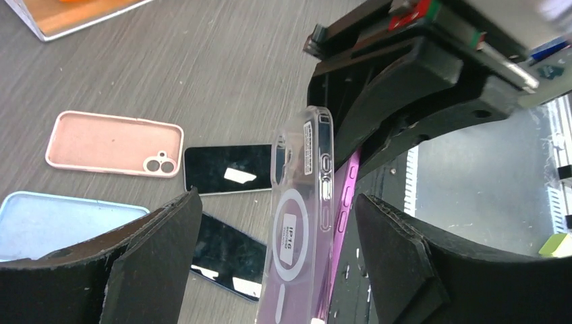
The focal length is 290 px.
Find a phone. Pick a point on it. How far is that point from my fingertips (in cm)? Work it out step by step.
Where the fingertips would meet: pixel (279, 198), depth: about 14.9 cm
Phone: pixel (229, 256), depth: about 37.3 cm
Forward = object depth - fingertip depth = 37.3 - 14.9 = 22.4 cm
Right of the fingertips: about -6.9 cm
Down from the fingertips: about 10.2 cm
Straight-line distance = sqrt(forward^2 + right^2 + down^2) = sqrt(22.4^2 + (-6.9)^2 + 10.2^2) = 25.6 cm
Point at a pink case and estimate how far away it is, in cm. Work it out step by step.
Position in the image: (100, 143)
Edges: (111, 172), (117, 116)
Apparent span = sqrt((117 - 111)^2 + (172 - 116)^2) = 56 px
Actual span: about 7.6 cm
Depth = focal length * actual span / apparent span = 290 * 7.6 / 56 = 39.4 cm
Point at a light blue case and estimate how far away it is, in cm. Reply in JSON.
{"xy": [48, 222], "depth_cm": 32.8}
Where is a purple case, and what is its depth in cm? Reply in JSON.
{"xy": [295, 298], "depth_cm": 15.6}
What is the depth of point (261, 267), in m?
0.380
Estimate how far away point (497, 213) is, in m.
0.553
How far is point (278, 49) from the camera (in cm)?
51.8
